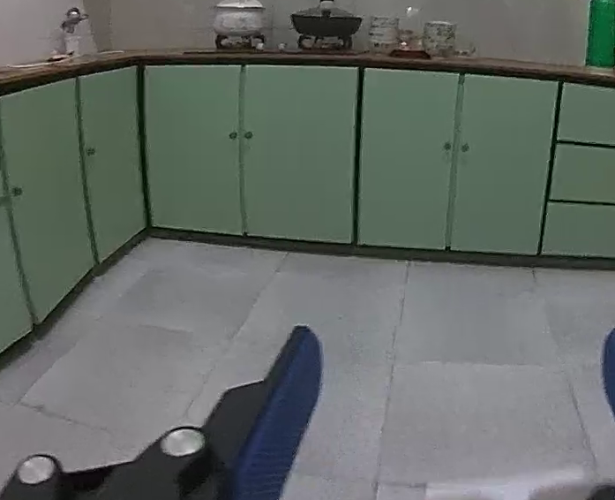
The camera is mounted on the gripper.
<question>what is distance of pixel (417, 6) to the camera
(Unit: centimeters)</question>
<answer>223.3 centimeters</answer>
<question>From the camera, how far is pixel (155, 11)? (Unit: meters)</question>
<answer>2.538 meters</answer>
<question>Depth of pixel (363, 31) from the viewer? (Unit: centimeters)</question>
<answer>215.3 centimeters</answer>
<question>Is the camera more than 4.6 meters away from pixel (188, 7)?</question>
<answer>no</answer>
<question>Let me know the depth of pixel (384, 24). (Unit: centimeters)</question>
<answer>193.0 centimeters</answer>
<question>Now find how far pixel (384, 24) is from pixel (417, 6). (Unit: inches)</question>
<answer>17.0 inches</answer>
